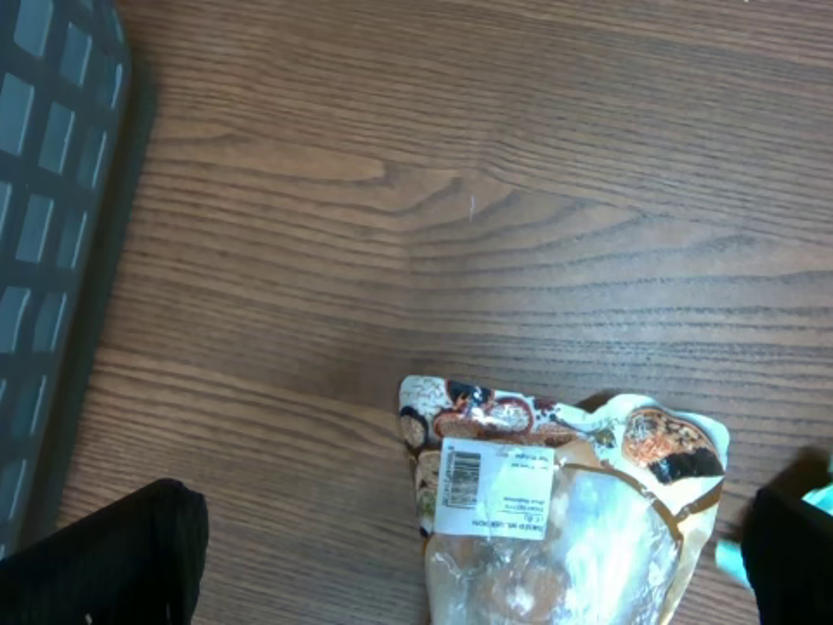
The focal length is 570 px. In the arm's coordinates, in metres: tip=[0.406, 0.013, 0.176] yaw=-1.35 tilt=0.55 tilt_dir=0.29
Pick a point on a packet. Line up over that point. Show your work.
Packet: at (566, 493)
Going straight down, the gripper lands at: (479, 422)
Gap right in the picture: about 0.039 m
Gap up in the picture: about -0.030 m
Picture right, in the arm's axes = (cos(yaw), sin(yaw)) = (cos(-1.35), sin(-1.35)) = (0.219, -0.976)
Picture up, in the arm's axes = (-sin(yaw), cos(yaw)) = (0.976, 0.219)
Move = gap right * picture right + gap up * picture up = 0.039 * (0.219, -0.976) + (-0.030) * (0.976, 0.219) = (-0.021, -0.045) m
Goal = tip + move = (0.406, 0.013) + (-0.021, -0.045) = (0.385, -0.032) m
Distance to move = sqrt((-0.021)^2 + (-0.045)^2) = 0.050 m
Lined up before moving (within 0.02 m)? 0.050 >= 0.02, so no
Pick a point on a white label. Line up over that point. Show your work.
White label: at (493, 476)
Going straight down, the gripper lands at: (479, 422)
Gap right in the picture: about 0.006 m
Gap up in the picture: about -0.022 m
Picture right, in the arm's axes = (cos(yaw), sin(yaw)) = (cos(-1.35), sin(-1.35)) = (0.219, -0.976)
Picture up, in the arm's axes = (-sin(yaw), cos(yaw)) = (0.976, 0.219)
Move = gap right * picture right + gap up * picture up = 0.006 * (0.219, -0.976) + (-0.022) * (0.976, 0.219) = (-0.020, -0.011) m
Goal = tip + move = (0.406, 0.013) + (-0.020, -0.011) = (0.386, 0.002) m
Distance to move = sqrt((-0.020)^2 + (-0.011)^2) = 0.023 m
Lined up before moving (within 0.02 m)? 0.023 >= 0.02, so no
